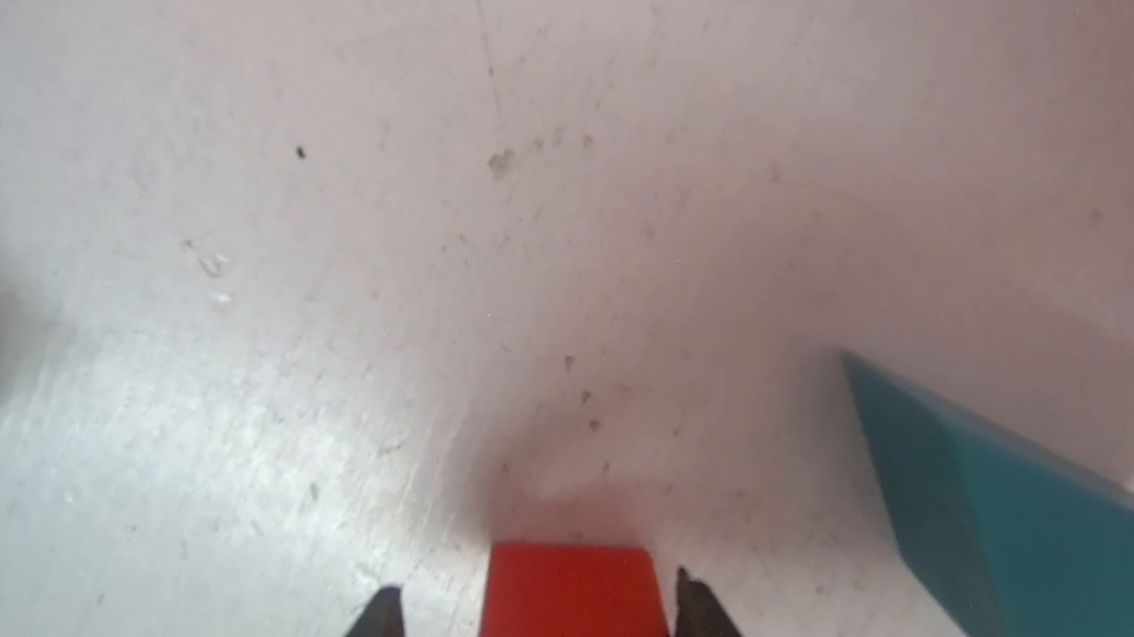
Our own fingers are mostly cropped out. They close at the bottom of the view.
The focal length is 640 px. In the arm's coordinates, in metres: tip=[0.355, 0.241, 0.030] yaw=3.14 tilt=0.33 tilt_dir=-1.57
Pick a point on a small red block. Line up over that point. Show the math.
Small red block: at (567, 632)
Where the gripper would land: (555, 621)
Gap right in the picture: about 0.001 m
Gap up in the picture: about 0.005 m
Picture right, in the arm's axes = (cos(yaw), sin(yaw)) = (cos(3.14), sin(3.14)) = (-1.000, 0.002)
Picture up, in the arm's axes = (-sin(yaw), cos(yaw)) = (-0.002, -1.000)
Move = gap right * picture right + gap up * picture up = 0.001 * (-1.000, 0.002) + 0.005 * (-0.002, -1.000) = (-0.001, -0.005) m
New position = tip + move = (0.355, 0.241) + (-0.001, -0.005) = (0.354, 0.236) m
Length of the move = sqrt((-0.001)^2 + (-0.005)^2) = 0.005 m
Lined up before moving (within 0.02 m)? 0.005 < 0.02, so yes
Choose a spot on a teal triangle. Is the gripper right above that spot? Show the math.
Teal triangle: at (1048, 555)
Where the gripper would land: (555, 621)
Gap right in the picture: about 0.064 m
Gap up in the picture: about 0.017 m
Picture right, in the arm's axes = (cos(yaw), sin(yaw)) = (cos(3.14), sin(3.14)) = (-1.000, 0.002)
Picture up, in the arm's axes = (-sin(yaw), cos(yaw)) = (-0.002, -1.000)
Move = gap right * picture right + gap up * picture up = 0.064 * (-1.000, 0.002) + 0.017 * (-0.002, -1.000) = (-0.064, -0.017) m
New position = tip + move = (0.355, 0.241) + (-0.064, -0.017) = (0.291, 0.224) m
Length of the move = sqrt((-0.064)^2 + (-0.017)^2) = 0.066 m
Lined up (within 0.02 m)? 0.066 >= 0.02, so no
